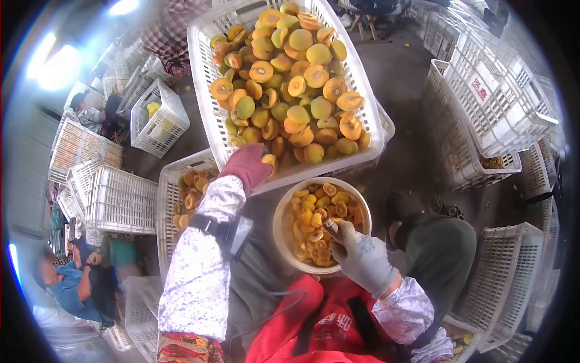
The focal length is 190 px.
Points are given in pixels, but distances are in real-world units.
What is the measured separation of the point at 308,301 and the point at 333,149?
1.134 feet

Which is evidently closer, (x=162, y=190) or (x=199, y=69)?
(x=199, y=69)

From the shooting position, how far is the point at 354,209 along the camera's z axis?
49.5 cm

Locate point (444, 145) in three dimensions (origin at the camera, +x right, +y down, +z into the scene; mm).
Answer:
(617, -184, 528)

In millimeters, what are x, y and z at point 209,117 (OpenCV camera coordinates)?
(-181, -169, 375)

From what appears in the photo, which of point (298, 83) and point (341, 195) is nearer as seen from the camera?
point (298, 83)

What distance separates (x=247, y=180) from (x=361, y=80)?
1.001ft

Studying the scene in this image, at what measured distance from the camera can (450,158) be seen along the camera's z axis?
1.622 feet

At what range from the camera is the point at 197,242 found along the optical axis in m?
0.23

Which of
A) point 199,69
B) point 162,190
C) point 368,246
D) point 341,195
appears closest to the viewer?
point 368,246

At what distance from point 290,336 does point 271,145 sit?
0.46 metres

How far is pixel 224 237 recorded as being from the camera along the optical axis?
0.853 ft

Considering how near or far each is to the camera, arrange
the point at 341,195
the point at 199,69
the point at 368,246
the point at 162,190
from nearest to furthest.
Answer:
the point at 368,246
the point at 199,69
the point at 341,195
the point at 162,190

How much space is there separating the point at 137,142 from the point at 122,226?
526mm

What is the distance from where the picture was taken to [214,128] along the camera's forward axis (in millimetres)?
385

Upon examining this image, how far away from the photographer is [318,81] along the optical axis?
1.123 feet

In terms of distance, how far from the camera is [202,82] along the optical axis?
0.35 metres

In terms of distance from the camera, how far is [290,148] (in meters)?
0.46

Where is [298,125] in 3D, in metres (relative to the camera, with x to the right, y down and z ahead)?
(0.022, -0.141, 0.385)

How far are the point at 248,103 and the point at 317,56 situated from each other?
19.3 cm

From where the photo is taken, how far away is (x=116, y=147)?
1.16 meters

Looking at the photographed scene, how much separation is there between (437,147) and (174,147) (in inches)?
58.04
